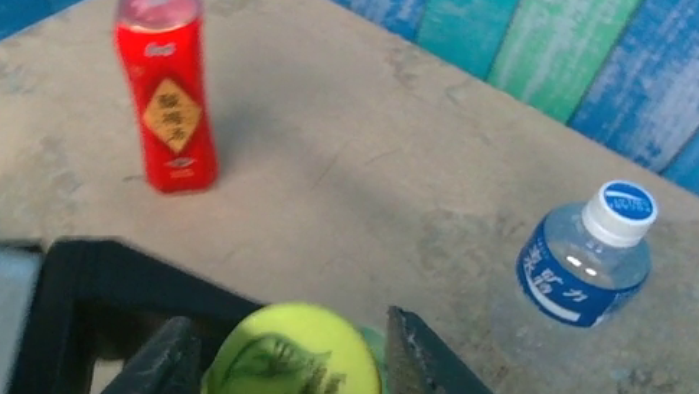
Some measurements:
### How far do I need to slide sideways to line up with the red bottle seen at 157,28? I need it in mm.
Approximately 85 millimetres to the left.

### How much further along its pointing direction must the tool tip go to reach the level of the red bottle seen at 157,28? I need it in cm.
It's 28.2 centimetres.

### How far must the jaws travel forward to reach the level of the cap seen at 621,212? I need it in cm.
17.6 centimetres.

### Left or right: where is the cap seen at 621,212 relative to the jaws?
Right, as far as I can tell.

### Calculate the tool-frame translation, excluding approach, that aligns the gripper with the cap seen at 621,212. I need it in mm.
Go 172 millimetres to the right and 90 millimetres down.

